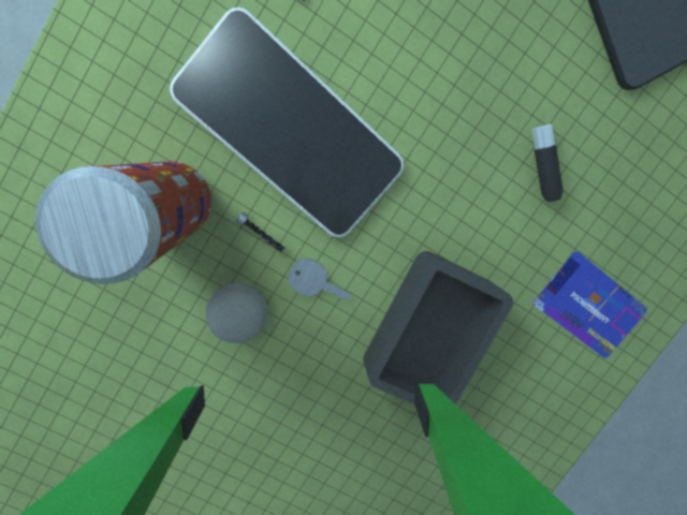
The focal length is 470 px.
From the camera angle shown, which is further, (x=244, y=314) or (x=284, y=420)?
(x=284, y=420)

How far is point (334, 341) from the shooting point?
1.211 feet

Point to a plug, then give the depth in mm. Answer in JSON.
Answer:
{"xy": [547, 163], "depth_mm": 339}

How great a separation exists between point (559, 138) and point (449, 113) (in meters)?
0.087

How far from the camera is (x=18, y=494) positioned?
373 millimetres

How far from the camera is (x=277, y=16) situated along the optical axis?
0.315 metres

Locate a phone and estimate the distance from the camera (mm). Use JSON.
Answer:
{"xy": [286, 123], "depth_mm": 322}

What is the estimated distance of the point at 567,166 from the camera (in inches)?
13.98

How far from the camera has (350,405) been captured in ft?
1.254

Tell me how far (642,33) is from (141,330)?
42.2 cm

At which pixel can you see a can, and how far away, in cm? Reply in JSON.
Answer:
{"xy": [119, 217], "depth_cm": 20.4}

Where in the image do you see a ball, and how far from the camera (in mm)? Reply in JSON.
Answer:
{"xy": [236, 312], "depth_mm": 314}

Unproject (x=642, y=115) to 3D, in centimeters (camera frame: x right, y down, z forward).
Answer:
(22.4, -10.7, 35.2)

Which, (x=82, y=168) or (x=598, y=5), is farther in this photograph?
(x=598, y=5)

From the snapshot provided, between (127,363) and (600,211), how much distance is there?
15.11 inches

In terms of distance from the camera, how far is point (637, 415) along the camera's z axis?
1302 millimetres

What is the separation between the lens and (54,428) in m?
0.364

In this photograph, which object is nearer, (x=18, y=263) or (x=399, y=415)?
(x=18, y=263)

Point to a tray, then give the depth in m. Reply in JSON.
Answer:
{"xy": [435, 329], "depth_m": 0.371}

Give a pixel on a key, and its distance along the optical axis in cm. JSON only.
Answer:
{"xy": [312, 279], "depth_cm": 35.3}

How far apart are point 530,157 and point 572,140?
34mm

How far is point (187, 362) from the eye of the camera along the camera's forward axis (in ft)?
1.187

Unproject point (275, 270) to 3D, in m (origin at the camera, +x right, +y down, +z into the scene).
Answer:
(-0.051, 0.010, 0.352)
